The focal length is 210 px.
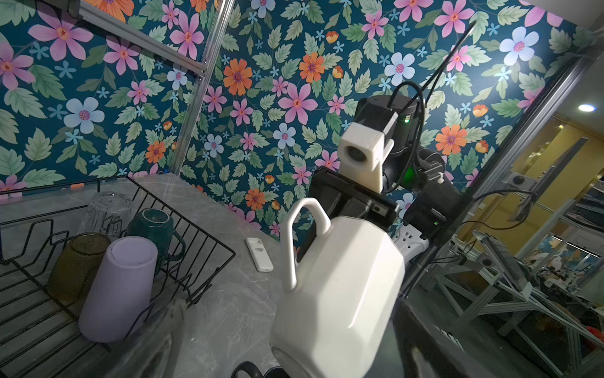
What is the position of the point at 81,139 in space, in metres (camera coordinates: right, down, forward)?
(-0.543, -0.128, 0.547)

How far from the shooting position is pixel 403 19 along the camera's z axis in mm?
639

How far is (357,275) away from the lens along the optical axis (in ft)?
0.504

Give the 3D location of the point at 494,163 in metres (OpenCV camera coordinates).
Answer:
(0.627, -0.079, 0.642)

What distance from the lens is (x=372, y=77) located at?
2.263ft

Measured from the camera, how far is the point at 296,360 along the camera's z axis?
13.4cm

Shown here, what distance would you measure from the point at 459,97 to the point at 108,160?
3.563 feet

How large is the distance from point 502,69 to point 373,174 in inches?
28.93

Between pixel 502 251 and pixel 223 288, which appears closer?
pixel 223 288

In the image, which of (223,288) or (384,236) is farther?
(223,288)

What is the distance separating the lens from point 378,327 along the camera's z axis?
144 millimetres

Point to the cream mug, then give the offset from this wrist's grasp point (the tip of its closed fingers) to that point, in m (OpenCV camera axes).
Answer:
[343,294], offset (0.037, 0.015, 0.050)

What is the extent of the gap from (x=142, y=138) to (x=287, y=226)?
76.1 centimetres

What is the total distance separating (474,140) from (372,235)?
2.384 ft

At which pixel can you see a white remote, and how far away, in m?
(259, 254), 0.666 m

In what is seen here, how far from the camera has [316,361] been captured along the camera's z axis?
0.126m

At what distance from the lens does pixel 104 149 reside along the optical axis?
2.015ft

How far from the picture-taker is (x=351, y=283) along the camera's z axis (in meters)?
0.150

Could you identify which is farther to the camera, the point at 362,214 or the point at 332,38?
the point at 332,38
